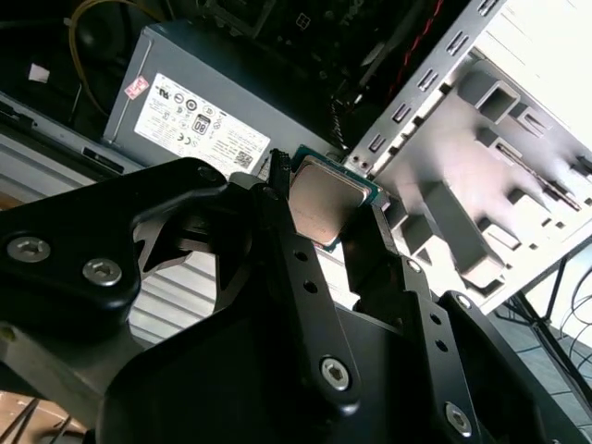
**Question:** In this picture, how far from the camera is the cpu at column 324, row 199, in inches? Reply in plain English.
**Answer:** The camera is separated from the cpu at column 324, row 199 by 6 inches.

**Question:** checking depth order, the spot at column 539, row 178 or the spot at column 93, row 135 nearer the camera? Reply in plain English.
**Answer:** In the comparison between the spot at column 539, row 178 and the spot at column 93, row 135, the closer to the camera is the spot at column 93, row 135.

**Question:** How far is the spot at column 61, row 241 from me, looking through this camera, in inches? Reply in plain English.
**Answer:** The depth of the spot at column 61, row 241 is 3 inches.

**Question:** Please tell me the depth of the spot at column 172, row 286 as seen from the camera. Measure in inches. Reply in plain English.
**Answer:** Seen from the camera, the spot at column 172, row 286 lies at a depth of 20 inches.

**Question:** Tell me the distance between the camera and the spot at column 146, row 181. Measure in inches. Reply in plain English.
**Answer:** The spot at column 146, row 181 appears at a camera distance of 4 inches.

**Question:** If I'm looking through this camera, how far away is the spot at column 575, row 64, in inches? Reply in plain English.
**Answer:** The depth of the spot at column 575, row 64 is 14 inches.

